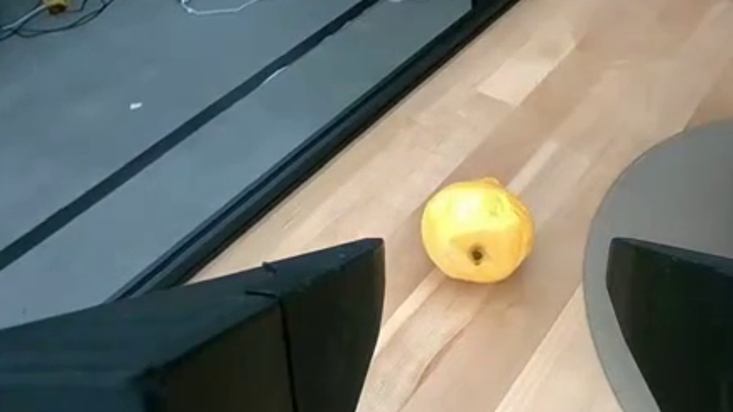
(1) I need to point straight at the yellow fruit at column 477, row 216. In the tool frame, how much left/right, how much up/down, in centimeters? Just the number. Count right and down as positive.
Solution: 1, 10
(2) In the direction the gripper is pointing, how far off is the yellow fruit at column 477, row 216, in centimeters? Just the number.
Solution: 26
